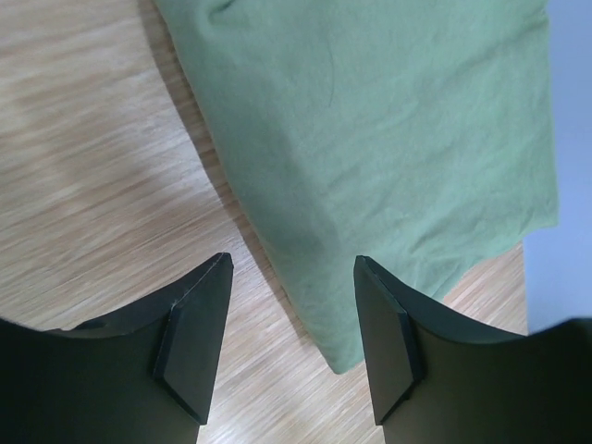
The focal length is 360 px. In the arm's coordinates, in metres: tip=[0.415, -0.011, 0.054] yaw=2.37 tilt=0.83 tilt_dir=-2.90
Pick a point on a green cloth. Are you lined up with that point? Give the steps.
Green cloth: at (381, 129)
Going straight down, the gripper lands at: (258, 247)
Gap right in the image: about 0.050 m
Gap up in the image: about 0.057 m
Image right, in the arm's axes = (cos(yaw), sin(yaw)) = (cos(2.37), sin(2.37)) = (-0.717, 0.697)
Image up, in the arm's axes = (-sin(yaw), cos(yaw)) = (-0.697, -0.717)
Move = gap right * image right + gap up * image up = 0.050 * (-0.717, 0.697) + 0.057 * (-0.697, -0.717) = (-0.076, -0.006) m
New position = tip + move = (0.415, -0.011) + (-0.076, -0.006) = (0.339, -0.017) m
Length of the move = sqrt((-0.076)^2 + (-0.006)^2) = 0.076 m
Lined up (within 0.02 m)? 0.076 >= 0.02, so no
